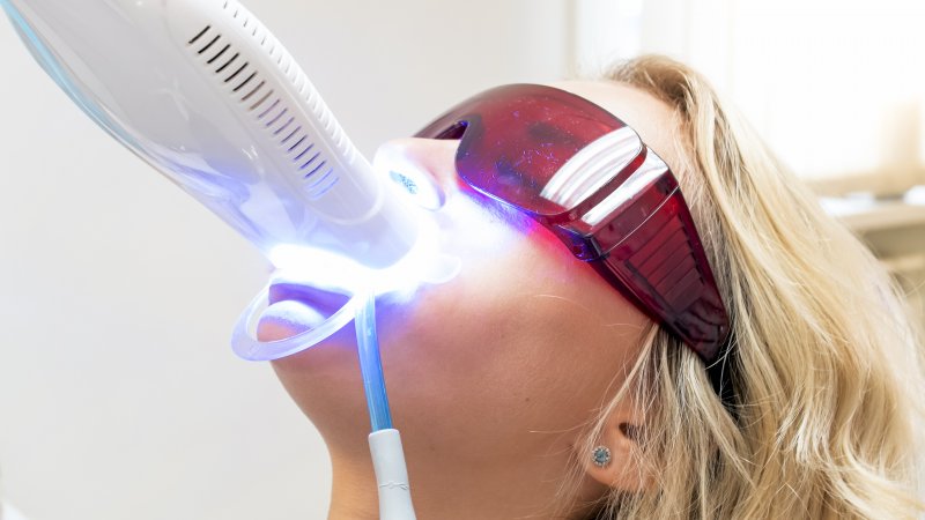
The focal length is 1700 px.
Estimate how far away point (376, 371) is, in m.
0.517
